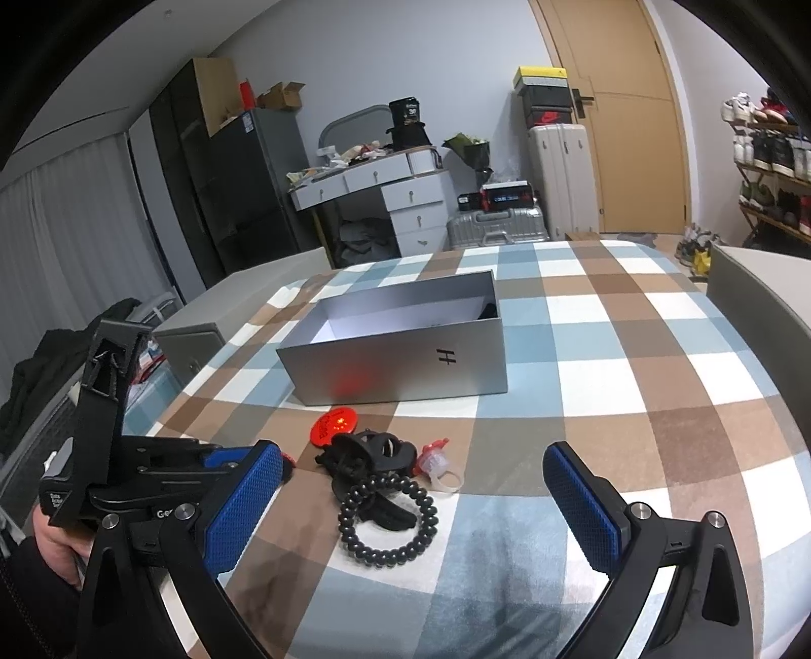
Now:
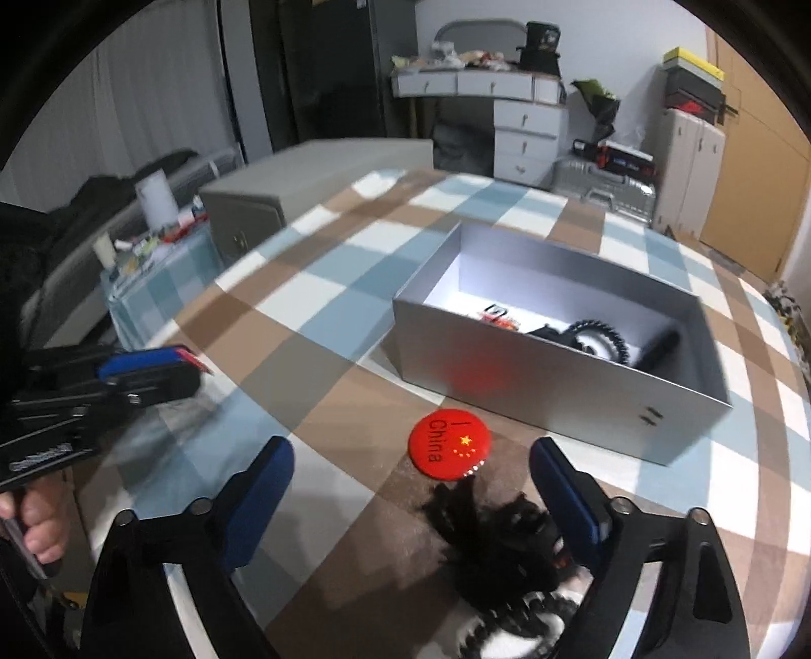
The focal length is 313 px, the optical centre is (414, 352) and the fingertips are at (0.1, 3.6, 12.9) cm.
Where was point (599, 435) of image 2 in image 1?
[435, 389]
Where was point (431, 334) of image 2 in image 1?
[307, 364]
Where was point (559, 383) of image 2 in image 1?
[390, 362]
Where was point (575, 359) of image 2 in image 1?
[387, 338]
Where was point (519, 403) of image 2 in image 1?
[375, 389]
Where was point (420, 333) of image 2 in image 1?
[301, 366]
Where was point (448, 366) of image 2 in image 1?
[327, 384]
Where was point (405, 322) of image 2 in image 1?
[289, 363]
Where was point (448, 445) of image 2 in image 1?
[330, 426]
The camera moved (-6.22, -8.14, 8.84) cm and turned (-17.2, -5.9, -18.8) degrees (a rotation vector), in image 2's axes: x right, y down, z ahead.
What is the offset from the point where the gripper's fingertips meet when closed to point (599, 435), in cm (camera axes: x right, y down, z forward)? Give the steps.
Match in image 1: (435, 389)
Lens distortion: too large to triangulate
Depth by eye ≈ 14.6 cm
Right of the camera ≈ 10.2 cm
Down from the camera ≈ 4.6 cm
Offset = (right, down, depth) - fingertips = (10.2, 4.6, 14.6) - (0.1, 3.6, 12.9) = (10.1, 1.0, 1.7) cm
Between the fingers? no
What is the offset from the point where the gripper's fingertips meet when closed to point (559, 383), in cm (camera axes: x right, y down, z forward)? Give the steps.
Match in image 1: (390, 362)
Lens distortion: too large to triangulate
Depth by eye ≈ 13.5 cm
Right of the camera ≈ 6.8 cm
Down from the camera ≈ 1.5 cm
Offset = (right, down, depth) - fingertips = (6.8, 1.5, 13.5) - (0.1, 3.6, 12.9) = (6.7, -2.1, 0.6) cm
Between the fingers? no
